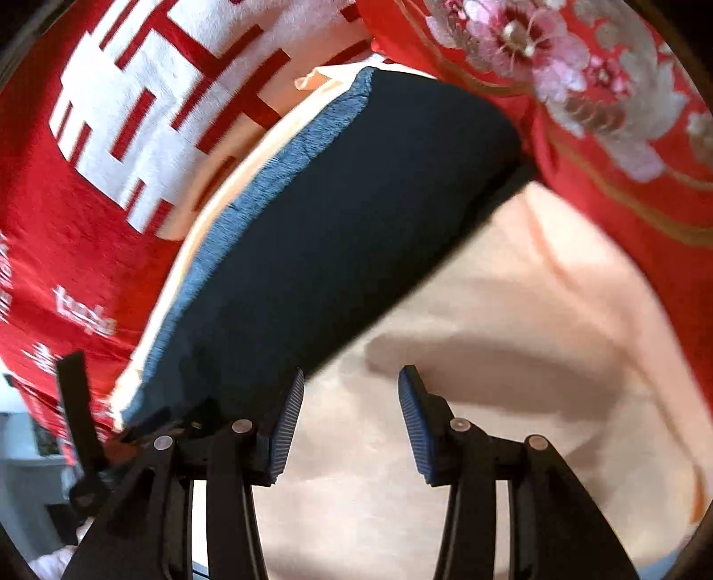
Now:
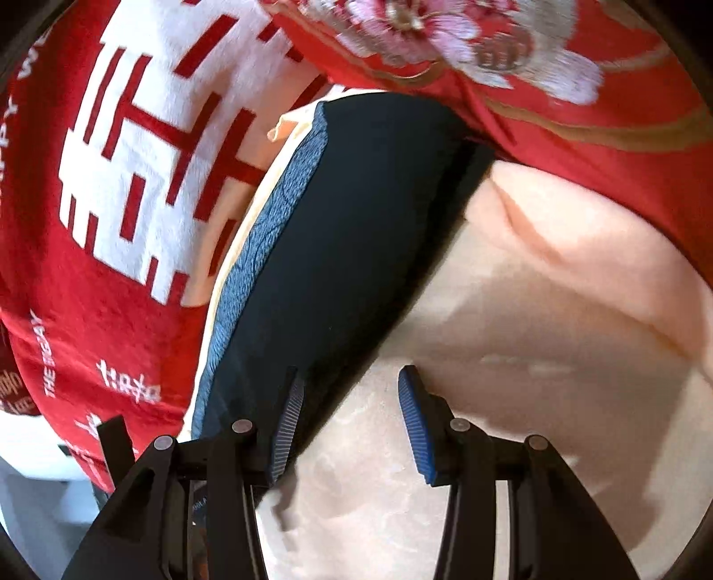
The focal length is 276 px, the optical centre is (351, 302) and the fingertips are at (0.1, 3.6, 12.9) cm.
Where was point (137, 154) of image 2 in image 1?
[155, 69]
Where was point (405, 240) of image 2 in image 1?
[435, 223]
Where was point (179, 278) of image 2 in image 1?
[162, 207]
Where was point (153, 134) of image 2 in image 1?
[179, 52]
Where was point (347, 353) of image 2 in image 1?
[343, 320]
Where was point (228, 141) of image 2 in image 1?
[255, 77]
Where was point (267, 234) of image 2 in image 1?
[277, 181]
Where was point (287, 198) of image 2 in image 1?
[307, 149]
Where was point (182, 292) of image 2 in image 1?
[161, 222]
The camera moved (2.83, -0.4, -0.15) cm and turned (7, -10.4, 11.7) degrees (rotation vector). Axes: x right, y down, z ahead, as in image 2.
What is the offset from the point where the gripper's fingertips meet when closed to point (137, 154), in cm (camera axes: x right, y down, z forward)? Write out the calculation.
In image 1: (155, 69)
Lens distortion: too large to triangulate
Depth by eye ≈ 16.9 cm
Right of the camera ≈ -19.9 cm
Down from the camera ≈ -13.7 cm
From the fingertips = (right, down, depth) − fingertips = (-19.9, -13.7, 16.9) − (0.1, 3.6, 12.9) = (-20.0, -17.3, 4.0) cm
Between the fingers? no
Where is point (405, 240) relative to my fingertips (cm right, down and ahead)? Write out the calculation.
In image 1: (435, 223)
Lens distortion: small
Corrected for the turn = (435, 223) rotated by (-7, 10.4, -11.7) degrees = (474, 233)
Parallax in x = 474 − 405 = 69 px
Pixels from centre = 474 − 351 = 123 px
Depth = (focal length × move right − pixels from centre × move ahead) ÷ parallax = (276 × 2.83 − 123 × (-0.15)) ÷ 69 = (781.08 − (-18.45)) ÷ 69 = 799.53 ÷ 69 = 11.6 cm
Right of the camera ≈ 2.4 cm
Down from the camera ≈ -2.7 cm
From the fingertips = (right, down, depth) − fingertips = (2.4, -2.7, 11.6) − (0.1, 3.6, 12.9) = (2.3, -6.3, -1.3) cm
Between the fingers? no
